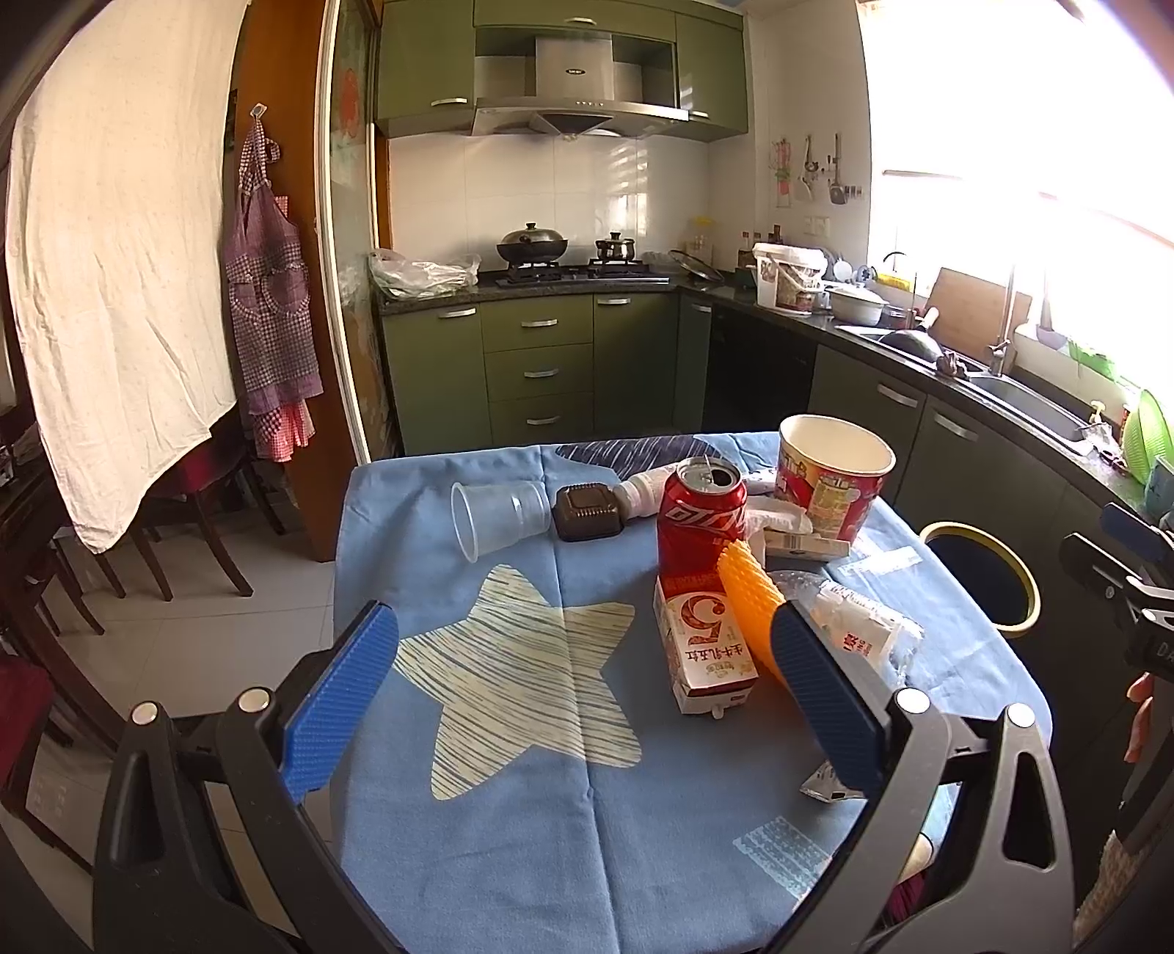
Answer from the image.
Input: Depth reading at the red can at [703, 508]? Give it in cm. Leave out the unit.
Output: 33.5
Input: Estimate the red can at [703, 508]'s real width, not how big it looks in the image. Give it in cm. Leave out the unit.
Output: 7.2
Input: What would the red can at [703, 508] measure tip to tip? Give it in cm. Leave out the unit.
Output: 11.2
